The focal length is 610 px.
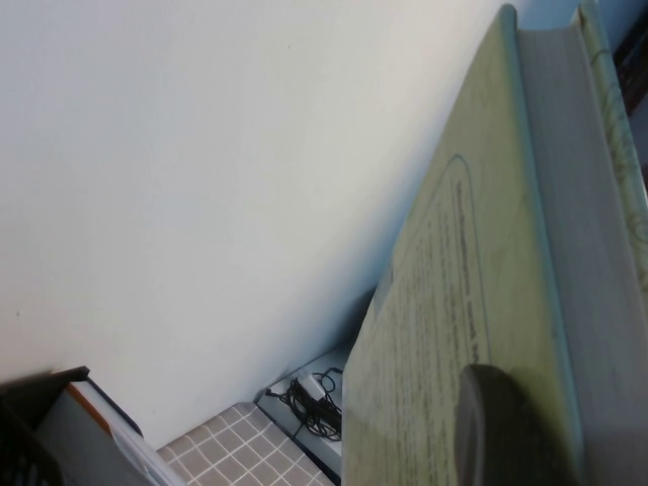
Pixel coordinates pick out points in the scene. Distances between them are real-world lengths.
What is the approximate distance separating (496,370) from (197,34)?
318 millimetres

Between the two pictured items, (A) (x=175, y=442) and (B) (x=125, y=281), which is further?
(A) (x=175, y=442)

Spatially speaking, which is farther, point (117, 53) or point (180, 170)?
point (180, 170)

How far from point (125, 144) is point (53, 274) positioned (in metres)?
0.104

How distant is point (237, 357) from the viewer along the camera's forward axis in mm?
757

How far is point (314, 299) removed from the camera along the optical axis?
0.838m

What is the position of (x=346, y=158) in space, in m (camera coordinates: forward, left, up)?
(0.635, -0.028, 0.097)

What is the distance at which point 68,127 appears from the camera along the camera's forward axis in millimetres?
339

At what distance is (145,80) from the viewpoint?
1.175ft

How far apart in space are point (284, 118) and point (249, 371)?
431 mm

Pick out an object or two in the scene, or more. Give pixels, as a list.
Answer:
- book (456, 304)

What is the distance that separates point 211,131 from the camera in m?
0.433

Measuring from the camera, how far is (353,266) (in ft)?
2.874

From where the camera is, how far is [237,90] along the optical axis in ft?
1.394

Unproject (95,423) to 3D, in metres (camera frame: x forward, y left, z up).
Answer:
(0.460, 0.167, -0.129)

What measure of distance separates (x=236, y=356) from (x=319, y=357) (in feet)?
1.191

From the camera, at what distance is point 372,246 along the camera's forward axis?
878 mm
